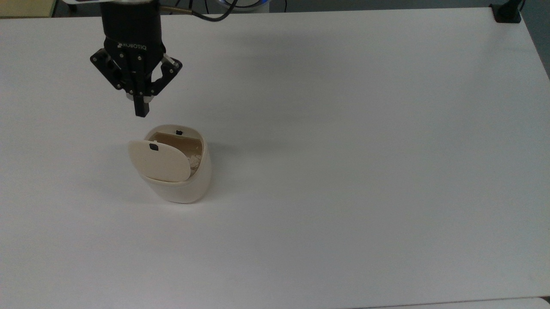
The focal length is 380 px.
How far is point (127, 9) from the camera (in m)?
0.474
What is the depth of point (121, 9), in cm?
47.0
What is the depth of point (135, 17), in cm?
47.7
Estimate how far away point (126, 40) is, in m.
0.492
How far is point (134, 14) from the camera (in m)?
0.474
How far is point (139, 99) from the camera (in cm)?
57.5
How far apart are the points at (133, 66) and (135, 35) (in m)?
0.063
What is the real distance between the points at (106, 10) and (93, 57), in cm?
9.0
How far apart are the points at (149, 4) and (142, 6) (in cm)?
1.8
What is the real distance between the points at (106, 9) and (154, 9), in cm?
5.7
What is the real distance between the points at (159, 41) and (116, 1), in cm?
7.4
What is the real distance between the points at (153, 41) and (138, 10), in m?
0.046
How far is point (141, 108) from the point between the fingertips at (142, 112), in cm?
1.9
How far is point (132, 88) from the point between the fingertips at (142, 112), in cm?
5.0
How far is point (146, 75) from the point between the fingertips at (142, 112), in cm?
6.9
